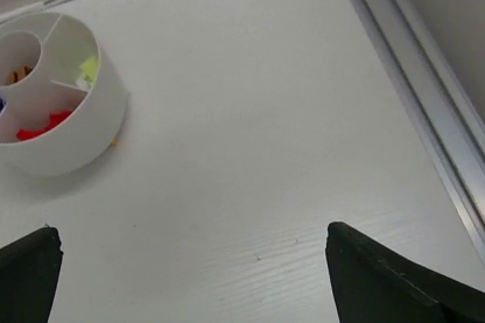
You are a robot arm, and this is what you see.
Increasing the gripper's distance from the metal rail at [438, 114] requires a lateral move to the left.
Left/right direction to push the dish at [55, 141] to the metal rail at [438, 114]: right.
